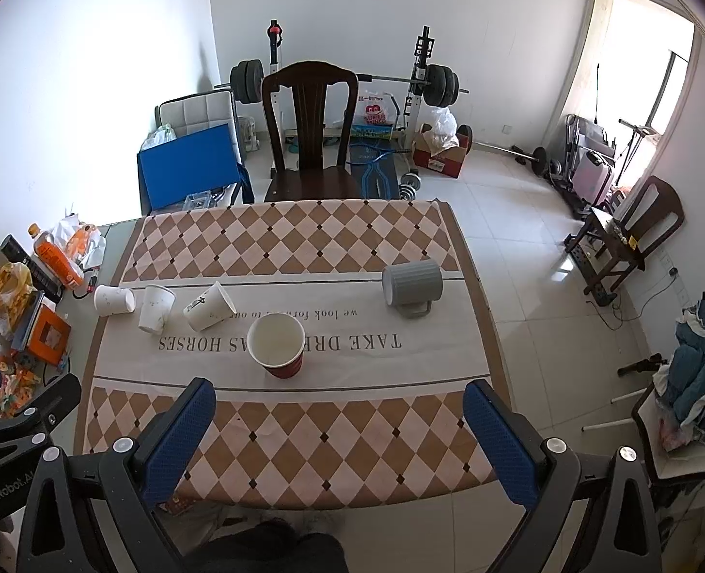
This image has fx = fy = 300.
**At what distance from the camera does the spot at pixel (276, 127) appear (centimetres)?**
I'd estimate 122.2 cm.

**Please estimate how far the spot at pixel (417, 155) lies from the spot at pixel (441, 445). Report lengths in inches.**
About 84.9 in apart.

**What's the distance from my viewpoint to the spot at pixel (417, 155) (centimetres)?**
214.2 cm.

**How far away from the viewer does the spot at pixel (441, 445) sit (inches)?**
18.0 in or so.

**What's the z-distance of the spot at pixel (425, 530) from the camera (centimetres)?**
I'd estimate 86.2 cm.

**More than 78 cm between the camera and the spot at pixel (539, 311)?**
Yes.

